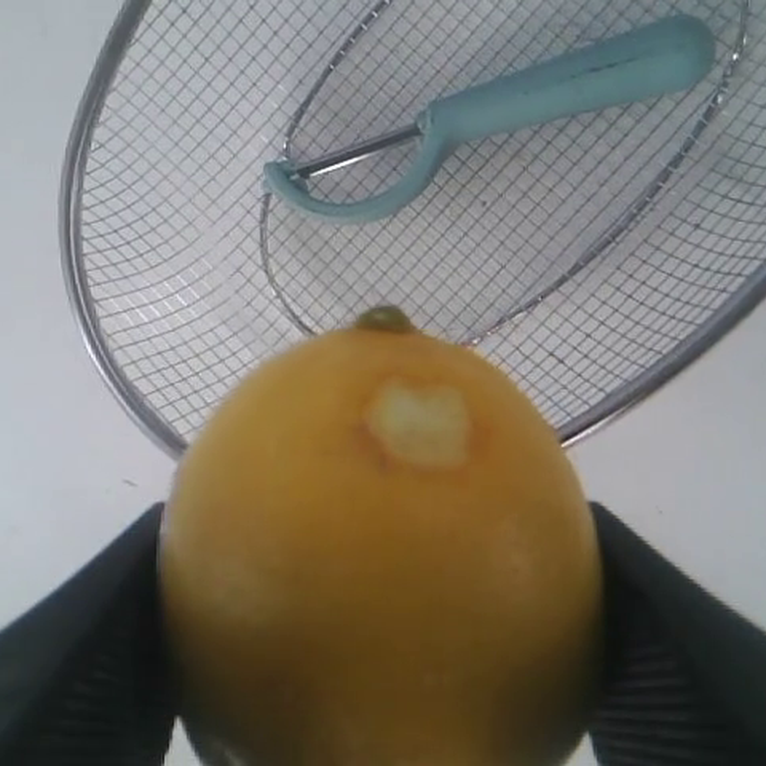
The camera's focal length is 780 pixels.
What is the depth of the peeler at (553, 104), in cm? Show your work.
Real span ~ 15.9 cm
Opposite edges: (288, 205), (713, 44)
Span in the image = sqrt((713 - 288)**2 + (205 - 44)**2) = 454 px
Depth = focal length * real span / span in the image = 780 * 15.9 / 454 = 27.3 cm
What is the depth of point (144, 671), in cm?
9.3
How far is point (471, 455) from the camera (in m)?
0.09
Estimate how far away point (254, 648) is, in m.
0.08
